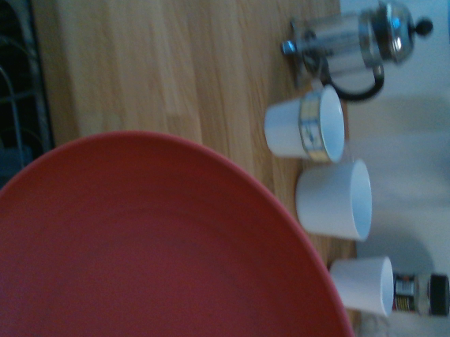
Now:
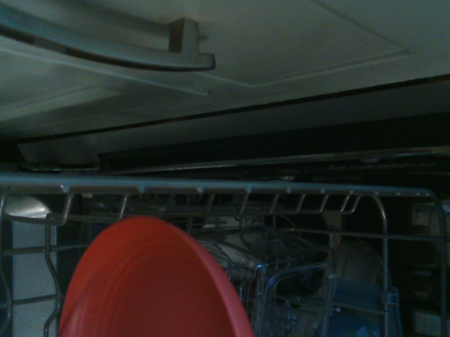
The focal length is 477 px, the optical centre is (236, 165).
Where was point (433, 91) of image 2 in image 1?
out of view
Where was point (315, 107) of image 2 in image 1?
out of view
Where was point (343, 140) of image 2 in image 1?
out of view
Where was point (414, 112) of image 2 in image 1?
out of view
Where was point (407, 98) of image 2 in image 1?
out of view
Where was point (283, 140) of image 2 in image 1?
out of view
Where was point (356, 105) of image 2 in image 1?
out of view
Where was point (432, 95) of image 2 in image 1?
out of view
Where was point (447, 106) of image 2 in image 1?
out of view
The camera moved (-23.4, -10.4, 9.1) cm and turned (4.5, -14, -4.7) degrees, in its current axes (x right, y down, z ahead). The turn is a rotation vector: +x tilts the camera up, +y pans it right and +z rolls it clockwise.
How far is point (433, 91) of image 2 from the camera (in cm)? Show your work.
In image 1: out of view, so can't triangulate
Estimated depth ≈ 33.9 cm
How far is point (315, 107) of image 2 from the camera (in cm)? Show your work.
In image 1: out of view, so can't triangulate
Estimated depth ≈ 41.1 cm
